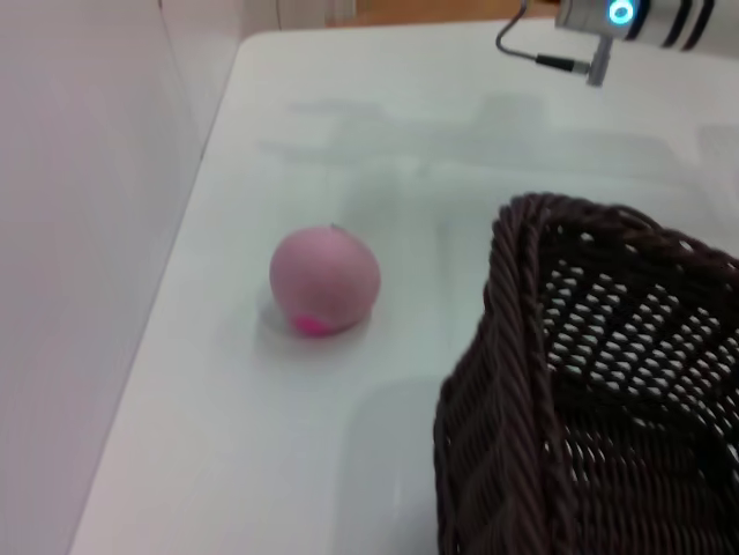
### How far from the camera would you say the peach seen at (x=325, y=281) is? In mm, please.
About 457 mm from the camera.

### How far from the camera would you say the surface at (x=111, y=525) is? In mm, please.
About 416 mm from the camera.

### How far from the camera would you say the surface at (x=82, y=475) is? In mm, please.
About 423 mm from the camera.

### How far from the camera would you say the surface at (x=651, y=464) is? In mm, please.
About 415 mm from the camera.

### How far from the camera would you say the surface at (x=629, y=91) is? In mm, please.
About 707 mm from the camera.

